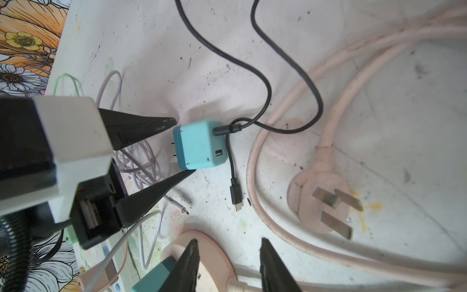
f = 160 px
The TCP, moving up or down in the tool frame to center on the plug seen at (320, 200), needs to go 2.4 centimeters up.
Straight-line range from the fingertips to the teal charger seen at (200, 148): 7.9 centimeters.
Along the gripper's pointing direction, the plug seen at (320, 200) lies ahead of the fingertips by 1.0 centimeters.
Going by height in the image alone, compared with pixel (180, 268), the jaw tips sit higher.
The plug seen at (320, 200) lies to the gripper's right.
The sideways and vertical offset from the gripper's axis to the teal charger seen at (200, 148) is 2.4 centimeters left and 2.6 centimeters up.
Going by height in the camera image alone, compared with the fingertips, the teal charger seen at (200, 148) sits higher.
